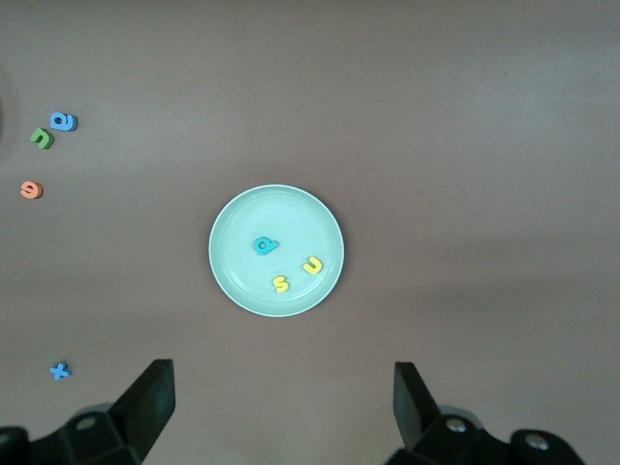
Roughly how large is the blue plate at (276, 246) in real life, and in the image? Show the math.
True size ≈ 19.8 cm
Edge pixels: (209, 250), (343, 250)
Apparent size = 343 − 209 = 134 px
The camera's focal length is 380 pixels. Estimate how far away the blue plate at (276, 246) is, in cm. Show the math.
Depth = focal length × true size / apparent size = 380 × 19.8 / 134 = 56.1 cm
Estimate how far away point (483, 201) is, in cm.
55.9
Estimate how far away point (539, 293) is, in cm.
58.0
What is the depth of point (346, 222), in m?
0.567
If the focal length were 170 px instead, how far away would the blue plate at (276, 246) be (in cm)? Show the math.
Depth = focal length × true size / apparent size = 170 × 19.8 / 134 = 25.1 cm
